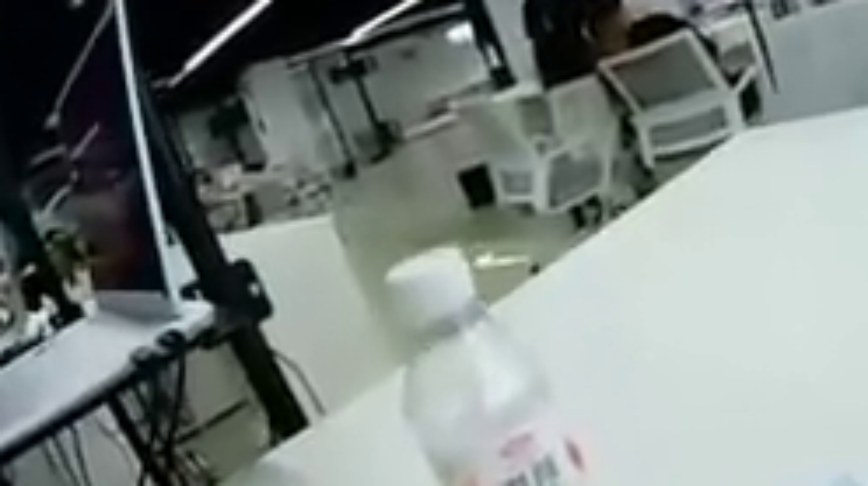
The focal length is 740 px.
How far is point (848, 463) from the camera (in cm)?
31.6
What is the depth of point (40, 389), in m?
0.507
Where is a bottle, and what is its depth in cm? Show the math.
Position in the image: (495, 442)
Edge pixels: (436, 469), (556, 410)
Size in pixels = √((556 - 436)² + (469 - 410)²) = 134 px
True size ≈ 5.2 cm
Distance = focal length × true size / size in pixels = 740 × 5.2 / 134 = 28.7 cm
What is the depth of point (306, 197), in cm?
501.8
